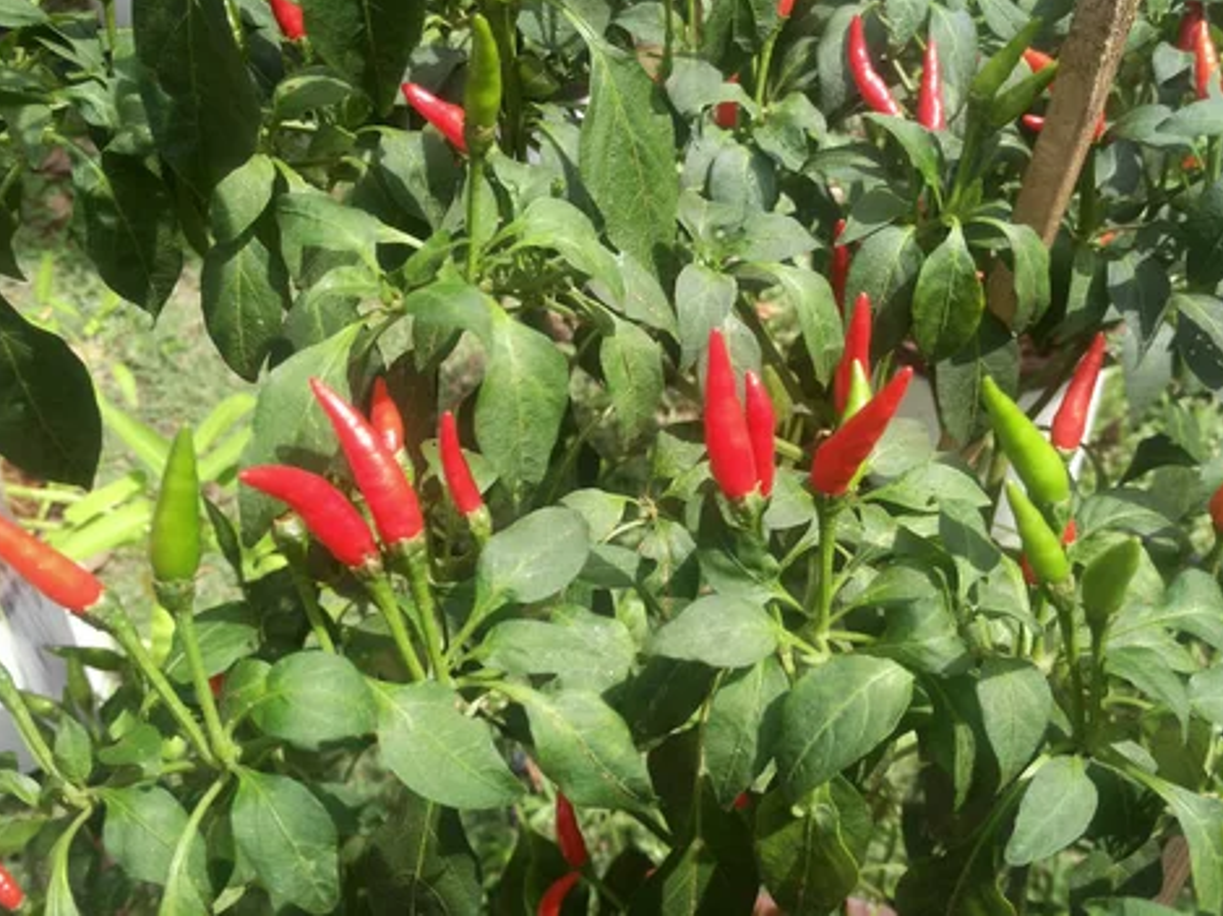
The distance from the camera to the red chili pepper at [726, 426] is 53.3 centimeters.
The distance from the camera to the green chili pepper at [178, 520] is 49.8 centimeters.
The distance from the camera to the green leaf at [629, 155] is 53.7 centimeters.
